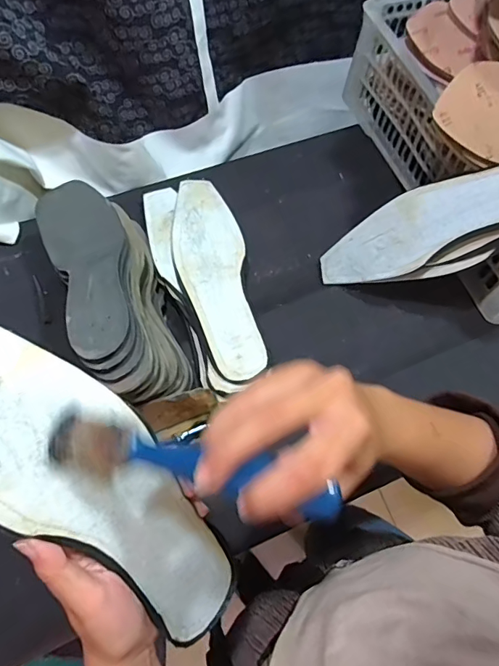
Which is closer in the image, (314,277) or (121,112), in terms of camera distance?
(314,277)

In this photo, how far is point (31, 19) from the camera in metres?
0.555

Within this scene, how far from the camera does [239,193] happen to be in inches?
24.15

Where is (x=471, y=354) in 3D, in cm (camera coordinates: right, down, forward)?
(27.0, 2.5, 55.4)

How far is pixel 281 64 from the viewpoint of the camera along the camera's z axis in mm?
788

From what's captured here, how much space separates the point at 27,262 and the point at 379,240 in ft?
1.401

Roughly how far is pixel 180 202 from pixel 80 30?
10.41 inches

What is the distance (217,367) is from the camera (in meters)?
0.500

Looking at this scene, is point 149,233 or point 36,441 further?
point 149,233

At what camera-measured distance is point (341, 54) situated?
2.700 ft

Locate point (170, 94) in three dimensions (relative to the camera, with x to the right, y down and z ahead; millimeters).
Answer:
(-121, -366, 679)

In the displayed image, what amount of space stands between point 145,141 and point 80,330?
1.542ft

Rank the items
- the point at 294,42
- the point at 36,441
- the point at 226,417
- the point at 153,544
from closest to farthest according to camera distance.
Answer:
the point at 226,417 → the point at 36,441 → the point at 153,544 → the point at 294,42

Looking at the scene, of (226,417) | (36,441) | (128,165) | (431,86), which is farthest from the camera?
(128,165)

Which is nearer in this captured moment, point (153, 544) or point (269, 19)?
point (153, 544)

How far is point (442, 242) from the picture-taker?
47.5 centimetres

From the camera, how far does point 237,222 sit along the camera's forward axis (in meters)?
0.585

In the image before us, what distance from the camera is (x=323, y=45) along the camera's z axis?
0.799m

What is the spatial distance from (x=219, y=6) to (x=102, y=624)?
29.21 inches

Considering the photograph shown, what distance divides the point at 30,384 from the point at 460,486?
11.84 inches

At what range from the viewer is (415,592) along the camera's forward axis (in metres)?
0.264

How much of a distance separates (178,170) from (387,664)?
0.730 m

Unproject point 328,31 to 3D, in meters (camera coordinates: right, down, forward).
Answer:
(0.140, -0.537, 0.778)
